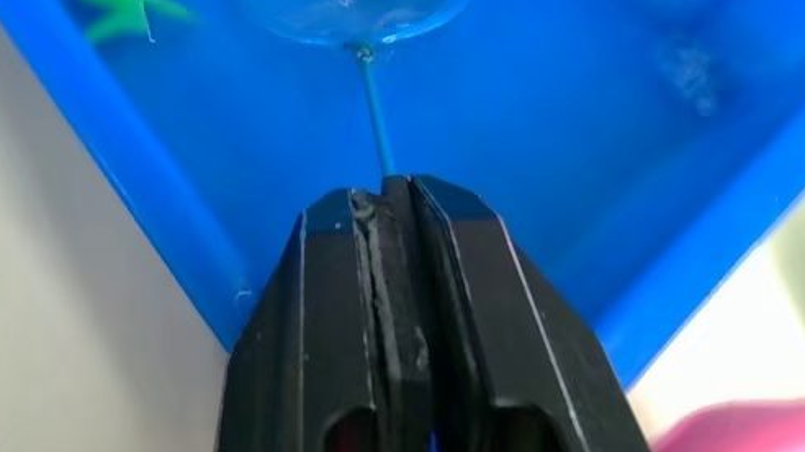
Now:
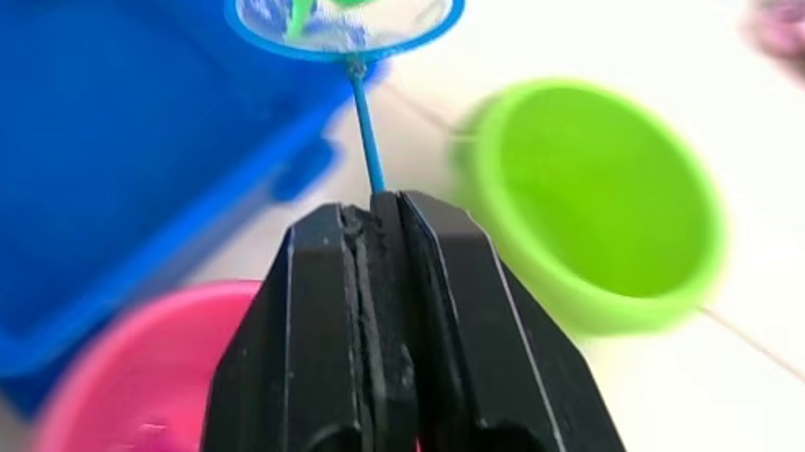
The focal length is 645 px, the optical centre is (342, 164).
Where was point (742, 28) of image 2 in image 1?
out of view
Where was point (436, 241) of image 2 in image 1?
on the gripper
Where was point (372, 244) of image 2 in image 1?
on the gripper
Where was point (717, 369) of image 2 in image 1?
out of view
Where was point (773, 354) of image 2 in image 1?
out of view
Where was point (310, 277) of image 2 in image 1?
on the gripper
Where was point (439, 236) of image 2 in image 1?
on the gripper
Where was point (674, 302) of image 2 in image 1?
out of view
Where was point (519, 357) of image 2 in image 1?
on the gripper
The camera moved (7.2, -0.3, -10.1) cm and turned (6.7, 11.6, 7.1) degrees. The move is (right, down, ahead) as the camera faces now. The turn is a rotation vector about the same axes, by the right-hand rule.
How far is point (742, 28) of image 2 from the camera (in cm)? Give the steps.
Same point in image 1: out of view, so can't triangulate
Depth by eye ≈ 50.7 cm
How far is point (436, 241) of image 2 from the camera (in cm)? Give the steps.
Same point in image 1: it moves with the camera, so can't triangulate
Depth by eye ≈ 7.2 cm
